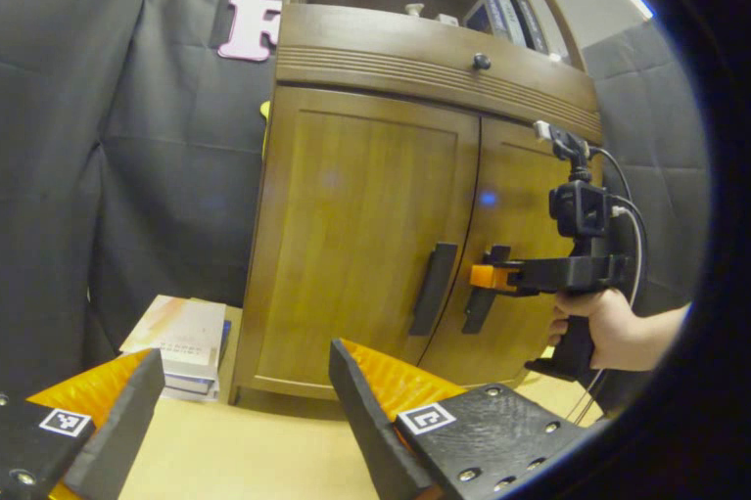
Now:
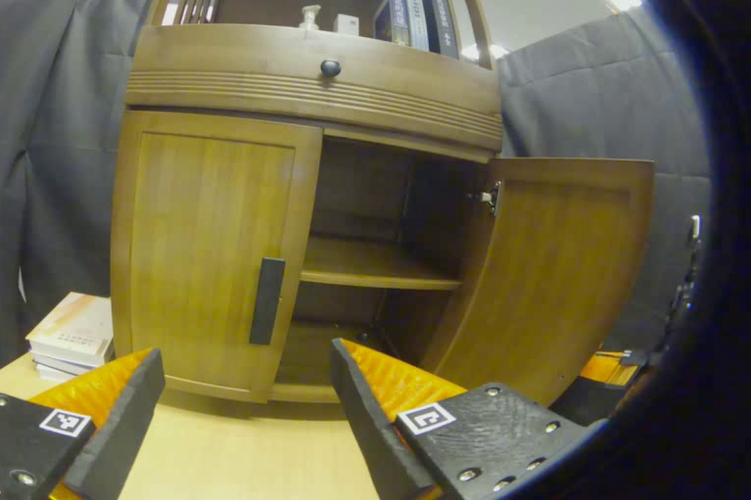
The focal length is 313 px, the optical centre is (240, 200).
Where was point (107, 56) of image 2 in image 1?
[186, 47]
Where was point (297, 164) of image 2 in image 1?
[459, 151]
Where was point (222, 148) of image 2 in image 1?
[389, 131]
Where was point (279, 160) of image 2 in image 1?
[444, 146]
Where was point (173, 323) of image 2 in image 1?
[319, 324]
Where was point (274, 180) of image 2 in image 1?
[438, 166]
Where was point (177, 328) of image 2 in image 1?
[322, 329]
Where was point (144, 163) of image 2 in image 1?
[304, 144]
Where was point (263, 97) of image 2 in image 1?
[422, 82]
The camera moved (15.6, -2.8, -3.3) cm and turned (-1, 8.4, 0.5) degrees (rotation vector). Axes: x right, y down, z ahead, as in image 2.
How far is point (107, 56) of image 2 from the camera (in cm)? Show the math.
Same point in image 1: (186, 47)
Lens distortion: too large to triangulate
Depth ≈ 95.3 cm
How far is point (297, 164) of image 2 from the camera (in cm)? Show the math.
Same point in image 1: (459, 151)
Lens distortion: too large to triangulate
Depth ≈ 40.1 cm
